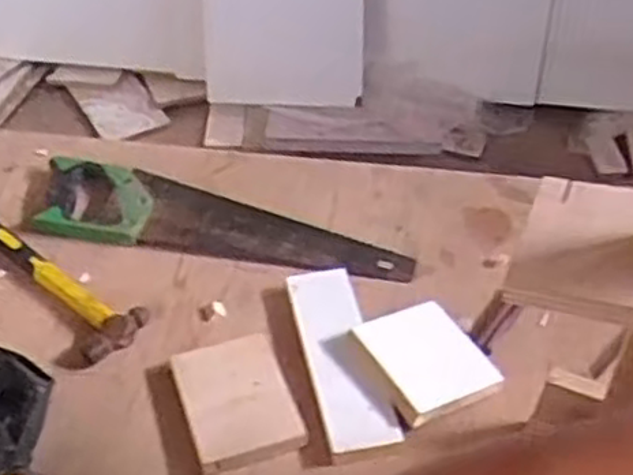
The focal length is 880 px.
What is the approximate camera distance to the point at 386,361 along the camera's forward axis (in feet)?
2.587

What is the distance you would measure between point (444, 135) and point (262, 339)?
4.825 ft

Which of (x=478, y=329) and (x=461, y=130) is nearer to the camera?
(x=478, y=329)

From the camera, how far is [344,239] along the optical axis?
95.8cm

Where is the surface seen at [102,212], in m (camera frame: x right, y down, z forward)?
(-0.235, -0.028, 0.960)

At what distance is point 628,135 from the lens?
7.177 feet

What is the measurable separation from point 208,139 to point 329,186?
1.455 metres

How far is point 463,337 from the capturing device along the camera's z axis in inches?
32.78

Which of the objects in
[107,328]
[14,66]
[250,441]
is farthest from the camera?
[14,66]

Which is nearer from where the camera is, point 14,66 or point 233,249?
point 233,249

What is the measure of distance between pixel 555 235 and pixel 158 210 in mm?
517

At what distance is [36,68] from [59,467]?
1.959m

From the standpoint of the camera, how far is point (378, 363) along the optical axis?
0.787 meters

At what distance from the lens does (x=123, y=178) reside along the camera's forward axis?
101.2cm

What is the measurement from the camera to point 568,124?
222.4 cm

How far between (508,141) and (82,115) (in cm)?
113.5

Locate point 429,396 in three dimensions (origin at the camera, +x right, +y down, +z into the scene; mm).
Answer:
(98, 139, 770)

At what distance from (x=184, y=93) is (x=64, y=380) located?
1.594m

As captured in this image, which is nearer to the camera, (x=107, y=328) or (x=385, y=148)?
(x=107, y=328)

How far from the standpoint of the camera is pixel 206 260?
36.72 inches

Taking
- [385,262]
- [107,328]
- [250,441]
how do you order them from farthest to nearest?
[385,262]
[107,328]
[250,441]

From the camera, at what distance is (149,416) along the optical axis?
788 millimetres

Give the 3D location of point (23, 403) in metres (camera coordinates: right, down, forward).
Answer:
(-0.241, 0.136, 0.714)
